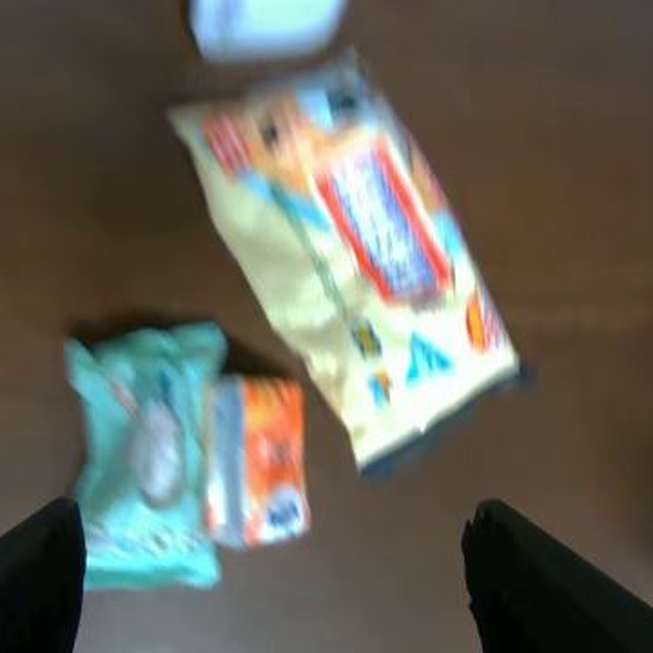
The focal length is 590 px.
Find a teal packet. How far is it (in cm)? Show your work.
Position in the image: (144, 378)
Endpoints: (145, 330), (152, 586)
Size in the image = sqrt((152 - 145)^2 + (586 - 330)^2) = 256 px
Real size ≈ 11.7 cm
Distance from the camera = focal length * real size / size in the image = 590 * 11.7 / 256 = 27.0 cm
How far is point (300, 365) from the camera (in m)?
0.328
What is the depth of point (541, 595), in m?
0.068
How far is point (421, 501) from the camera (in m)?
0.334
